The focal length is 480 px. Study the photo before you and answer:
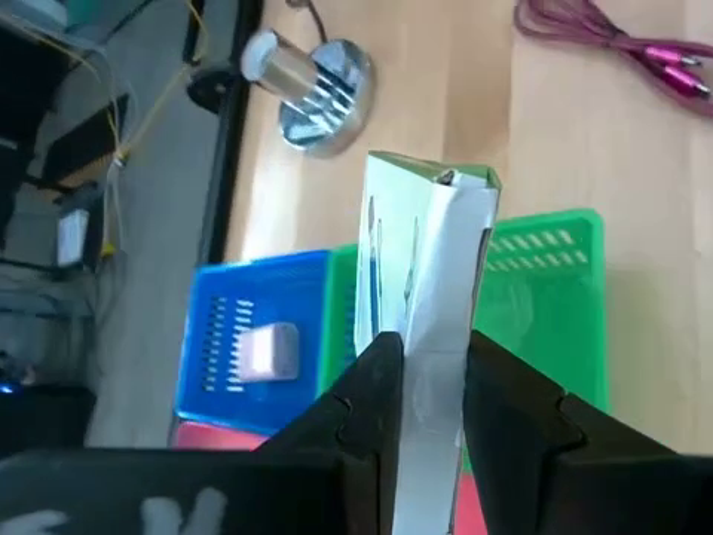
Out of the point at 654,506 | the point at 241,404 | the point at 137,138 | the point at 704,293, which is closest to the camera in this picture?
the point at 654,506

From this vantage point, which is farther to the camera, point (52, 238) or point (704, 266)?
point (52, 238)

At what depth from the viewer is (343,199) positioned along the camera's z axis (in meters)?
0.378

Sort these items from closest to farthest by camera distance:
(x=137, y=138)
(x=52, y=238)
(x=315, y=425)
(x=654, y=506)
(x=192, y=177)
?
(x=654, y=506)
(x=315, y=425)
(x=192, y=177)
(x=137, y=138)
(x=52, y=238)

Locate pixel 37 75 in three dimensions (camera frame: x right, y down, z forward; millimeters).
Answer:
(-2883, -1743, 4432)

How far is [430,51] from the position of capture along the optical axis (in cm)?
35.2

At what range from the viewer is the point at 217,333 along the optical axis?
15.20 inches

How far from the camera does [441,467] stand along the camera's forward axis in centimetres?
9.5

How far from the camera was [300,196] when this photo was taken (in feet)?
1.356

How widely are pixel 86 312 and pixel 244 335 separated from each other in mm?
3210

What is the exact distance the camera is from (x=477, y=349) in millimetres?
93

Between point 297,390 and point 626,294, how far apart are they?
0.231 m

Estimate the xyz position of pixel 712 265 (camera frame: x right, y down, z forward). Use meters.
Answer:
(0.160, -0.001, 0.210)

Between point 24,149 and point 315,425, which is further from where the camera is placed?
point 24,149

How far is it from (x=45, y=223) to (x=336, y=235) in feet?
13.553

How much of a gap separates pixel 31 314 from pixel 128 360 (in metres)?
1.337

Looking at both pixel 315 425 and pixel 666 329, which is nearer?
pixel 315 425

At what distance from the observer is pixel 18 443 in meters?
2.642

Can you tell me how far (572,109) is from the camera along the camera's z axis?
0.270 m

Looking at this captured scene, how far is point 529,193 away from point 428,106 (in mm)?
109

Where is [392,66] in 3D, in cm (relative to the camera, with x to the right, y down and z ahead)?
(2.9, -15.7, 37.5)

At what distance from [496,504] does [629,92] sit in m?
0.251

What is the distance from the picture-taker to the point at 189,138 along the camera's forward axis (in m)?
2.699
